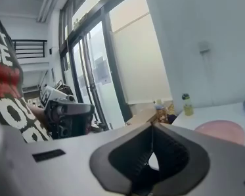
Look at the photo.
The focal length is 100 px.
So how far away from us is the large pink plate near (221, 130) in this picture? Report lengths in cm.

approx. 33.9 centimetres

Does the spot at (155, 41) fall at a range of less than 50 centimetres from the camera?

nope

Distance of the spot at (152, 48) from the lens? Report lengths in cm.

approx. 108.8 centimetres

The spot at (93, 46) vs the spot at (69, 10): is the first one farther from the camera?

nope

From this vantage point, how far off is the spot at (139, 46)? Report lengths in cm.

approx. 121.0 centimetres

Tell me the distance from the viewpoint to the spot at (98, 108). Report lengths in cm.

approx. 227.8 centimetres

